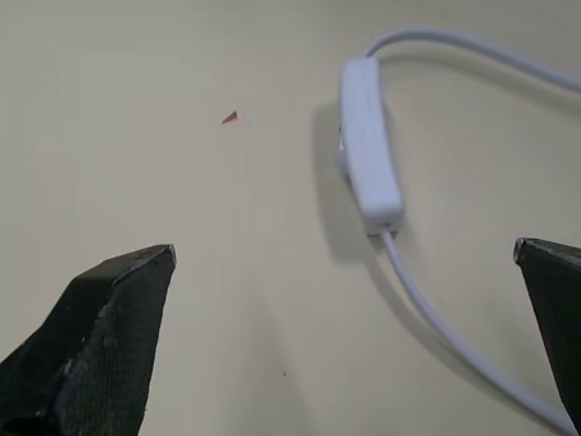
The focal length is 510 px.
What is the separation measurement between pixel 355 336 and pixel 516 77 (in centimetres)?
12.8

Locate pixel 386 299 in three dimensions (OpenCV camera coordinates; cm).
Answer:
(3.4, 2.9, 18.0)

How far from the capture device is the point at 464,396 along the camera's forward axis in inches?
6.54

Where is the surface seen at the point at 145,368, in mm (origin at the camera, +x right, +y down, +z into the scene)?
(-25, 26, 86)

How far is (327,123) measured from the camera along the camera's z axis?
0.668 ft

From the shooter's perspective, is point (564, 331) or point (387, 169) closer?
point (564, 331)

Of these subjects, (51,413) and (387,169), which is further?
(387,169)

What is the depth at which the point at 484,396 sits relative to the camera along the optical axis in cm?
16.6

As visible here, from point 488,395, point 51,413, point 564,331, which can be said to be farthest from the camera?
point 488,395

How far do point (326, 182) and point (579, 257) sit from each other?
11.9 centimetres

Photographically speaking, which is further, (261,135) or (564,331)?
(261,135)

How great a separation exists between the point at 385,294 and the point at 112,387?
124 mm

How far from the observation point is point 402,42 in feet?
0.707

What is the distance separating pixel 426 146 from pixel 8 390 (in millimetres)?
172

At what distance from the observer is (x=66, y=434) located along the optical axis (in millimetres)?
60

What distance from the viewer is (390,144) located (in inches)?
7.95

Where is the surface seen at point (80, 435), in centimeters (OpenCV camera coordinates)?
(-2.6, 2.7, 6.2)

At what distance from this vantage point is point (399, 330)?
6.93 inches

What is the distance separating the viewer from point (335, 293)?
0.594ft

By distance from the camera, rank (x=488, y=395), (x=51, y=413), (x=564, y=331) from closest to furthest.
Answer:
(x=51, y=413)
(x=564, y=331)
(x=488, y=395)

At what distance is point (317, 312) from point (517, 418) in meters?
0.073

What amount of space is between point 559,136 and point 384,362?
11.5 centimetres

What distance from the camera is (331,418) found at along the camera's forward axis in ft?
0.546
